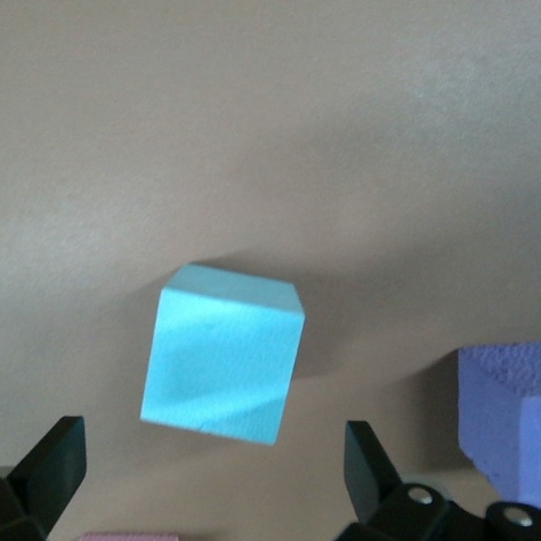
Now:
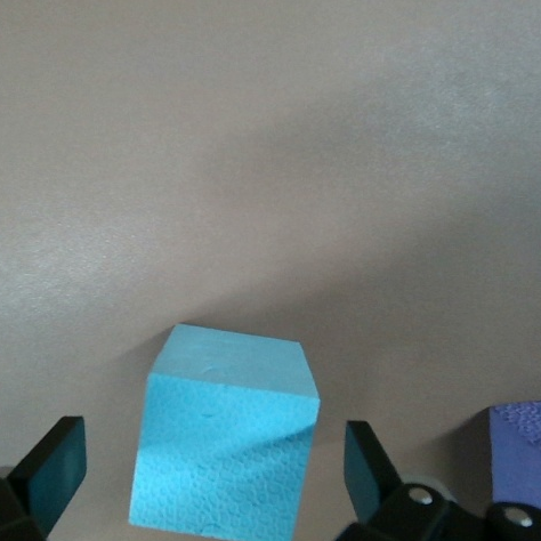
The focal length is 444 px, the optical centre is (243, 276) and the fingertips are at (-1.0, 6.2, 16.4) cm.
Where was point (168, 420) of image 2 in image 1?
[176, 329]
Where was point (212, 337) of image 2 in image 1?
[218, 273]
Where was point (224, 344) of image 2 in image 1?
[227, 278]
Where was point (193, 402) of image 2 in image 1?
[197, 315]
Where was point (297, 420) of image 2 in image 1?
[285, 332]
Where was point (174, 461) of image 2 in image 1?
[181, 365]
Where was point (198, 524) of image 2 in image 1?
[198, 421]
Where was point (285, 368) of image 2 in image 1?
[278, 296]
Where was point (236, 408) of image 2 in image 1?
[233, 321]
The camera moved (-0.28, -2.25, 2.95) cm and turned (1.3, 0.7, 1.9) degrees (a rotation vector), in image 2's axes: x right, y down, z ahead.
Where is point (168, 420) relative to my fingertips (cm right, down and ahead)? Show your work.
Same point in image 1: (176, 329)
Lens distortion: small
Without the rotation = (176, 329) rotated by (-1.3, -0.7, -1.9) degrees = (172, 342)
Shift in y = 342 - 420 = -78 px
Pixels from centre = 342 - 276 = 66 px
Depth = (focal length · move down - pixels from centre · move ahead) / shift = (444 · (-2.25) - 66 · 2.95) / (-78) = (-999 - 194.7) / (-78) = -1193.7 / (-78) = 15.3 cm
Right of the camera = (x - centre x) · depth / focal length = (168 - 243) · 15.3 / 444 = -2.6 cm
Down from the camera = (y - centre y) · depth / focal length = (420 - 276) · 15.3 / 444 = 5.0 cm
Offset = (right, down, depth) - fingertips = (-2.6, 5.0, 15.3) - (-1.0, 6.2, 16.4) = (-1.6, -1.2, -1.1) cm
If I closed now, would that point be between the fingertips? maybe
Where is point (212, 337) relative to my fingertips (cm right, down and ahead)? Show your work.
Same point in image 1: (218, 273)
Lens distortion: small
Without the rotation = (218, 273) rotated by (-1.3, -0.7, -1.9) degrees = (213, 284)
Shift in y = 284 - 337 = -53 px
Pixels from centre = 284 - 276 = 8 px
Depth = (focal length · move down - pixels from centre · move ahead) / shift = (444 · (-2.25) - 8 · 2.95) / (-53) = (-999 - 23.6) / (-53) = -1022.6 / (-53) = 19.3 cm
Right of the camera = (x - centre x) · depth / focal length = (212 - 243) · 19.3 / 444 = -1.3 cm
Down from the camera = (y - centre y) · depth / focal length = (337 - 276) · 19.3 / 444 = 2.7 cm
Offset = (right, down, depth) - fingertips = (-1.3, 2.7, 19.3) - (-1.0, 6.2, 16.4) = (-0.3, -3.5, 2.9) cm
If I closed now, would that point be between the fingertips? no
